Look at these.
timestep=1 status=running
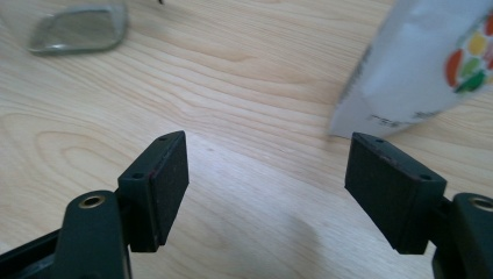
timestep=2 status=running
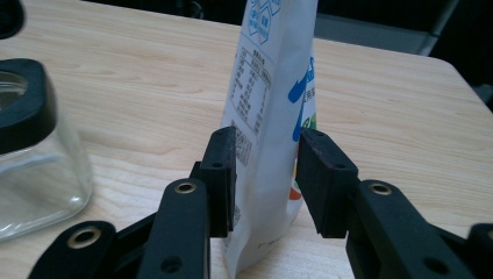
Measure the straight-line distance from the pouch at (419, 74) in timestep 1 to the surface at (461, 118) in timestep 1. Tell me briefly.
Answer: 91 mm
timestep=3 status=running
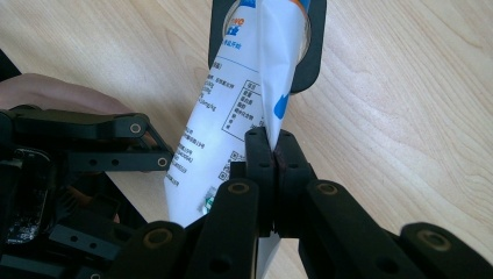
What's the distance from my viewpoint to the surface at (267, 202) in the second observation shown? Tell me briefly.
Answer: Around 95 mm.
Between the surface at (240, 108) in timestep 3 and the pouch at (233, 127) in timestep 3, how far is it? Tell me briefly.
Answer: 9 mm
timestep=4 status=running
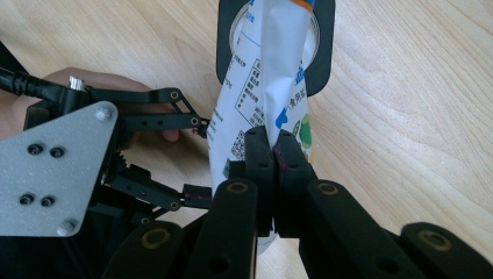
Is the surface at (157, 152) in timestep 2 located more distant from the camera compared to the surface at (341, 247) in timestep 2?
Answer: Yes
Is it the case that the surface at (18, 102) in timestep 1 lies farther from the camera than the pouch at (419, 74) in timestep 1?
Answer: Yes
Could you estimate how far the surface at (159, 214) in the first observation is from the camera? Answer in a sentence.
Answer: I'd estimate 69 mm.
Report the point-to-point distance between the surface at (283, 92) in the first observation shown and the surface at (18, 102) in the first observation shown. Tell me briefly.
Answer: 170 mm
